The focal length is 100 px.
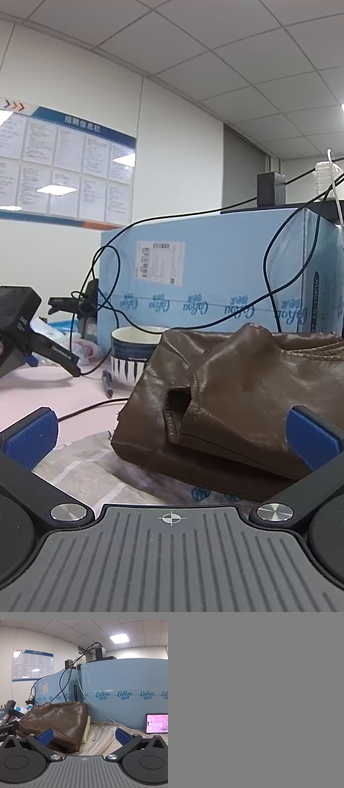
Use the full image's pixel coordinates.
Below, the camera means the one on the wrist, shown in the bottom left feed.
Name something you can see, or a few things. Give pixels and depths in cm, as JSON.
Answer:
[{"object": "lit phone", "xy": [163, 723], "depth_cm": 25.7}, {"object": "printed grey cloth", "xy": [107, 736], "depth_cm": 25.9}]

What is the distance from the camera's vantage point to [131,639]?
252.6 cm

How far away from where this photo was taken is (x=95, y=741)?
0.26 meters

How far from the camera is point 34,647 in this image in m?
1.90

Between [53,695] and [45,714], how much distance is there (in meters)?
0.26

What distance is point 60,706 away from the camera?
0.38 m

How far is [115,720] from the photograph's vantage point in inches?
13.83

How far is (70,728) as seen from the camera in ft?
0.79

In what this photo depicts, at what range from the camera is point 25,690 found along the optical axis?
1.86 metres

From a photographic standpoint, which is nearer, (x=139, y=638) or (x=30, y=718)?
(x=30, y=718)

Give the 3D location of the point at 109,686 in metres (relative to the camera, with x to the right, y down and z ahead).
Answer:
(0.094, -0.066, 0.349)

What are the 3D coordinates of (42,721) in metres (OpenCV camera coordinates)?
(-0.125, 0.051, 0.269)

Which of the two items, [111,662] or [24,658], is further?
[24,658]

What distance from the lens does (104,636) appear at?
2541 millimetres

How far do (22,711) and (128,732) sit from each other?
2.496ft

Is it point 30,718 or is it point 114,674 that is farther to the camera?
point 114,674

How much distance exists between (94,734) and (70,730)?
109 millimetres

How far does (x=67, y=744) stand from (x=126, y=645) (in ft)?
13.43
